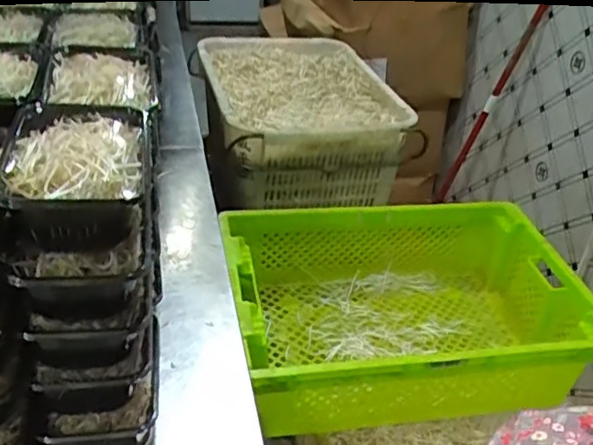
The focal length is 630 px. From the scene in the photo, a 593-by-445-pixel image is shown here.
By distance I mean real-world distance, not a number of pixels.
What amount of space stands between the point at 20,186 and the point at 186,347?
0.357m

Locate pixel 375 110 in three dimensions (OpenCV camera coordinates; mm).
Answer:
(170, -242, 1359)

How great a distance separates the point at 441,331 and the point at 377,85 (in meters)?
0.550

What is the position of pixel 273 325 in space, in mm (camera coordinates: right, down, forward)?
(-43, 188, 1157)

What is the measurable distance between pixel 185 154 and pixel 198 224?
8.27 inches

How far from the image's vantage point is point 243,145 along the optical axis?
123.8cm

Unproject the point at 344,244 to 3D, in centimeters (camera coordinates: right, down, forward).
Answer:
(9.3, 4.3, 123.4)

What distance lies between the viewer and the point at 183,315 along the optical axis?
855 mm

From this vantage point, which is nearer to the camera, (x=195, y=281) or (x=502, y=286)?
(x=195, y=281)

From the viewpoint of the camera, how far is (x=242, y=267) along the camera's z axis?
1.052m

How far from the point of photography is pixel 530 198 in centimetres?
187.0

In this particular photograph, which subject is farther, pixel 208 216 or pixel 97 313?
pixel 208 216

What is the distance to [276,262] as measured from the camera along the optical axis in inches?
48.12

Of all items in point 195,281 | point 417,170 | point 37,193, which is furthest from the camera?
point 417,170

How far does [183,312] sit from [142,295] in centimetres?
25.5

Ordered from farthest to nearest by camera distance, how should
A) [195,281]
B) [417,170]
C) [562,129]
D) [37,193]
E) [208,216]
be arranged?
[417,170], [562,129], [208,216], [195,281], [37,193]

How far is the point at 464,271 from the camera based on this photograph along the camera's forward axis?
1.348m

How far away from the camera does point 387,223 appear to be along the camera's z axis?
1229mm

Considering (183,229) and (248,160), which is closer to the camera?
(183,229)

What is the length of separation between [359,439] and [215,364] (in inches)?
21.06

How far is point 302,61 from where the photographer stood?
1496mm

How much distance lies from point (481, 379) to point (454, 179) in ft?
3.965

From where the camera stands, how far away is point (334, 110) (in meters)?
1.386
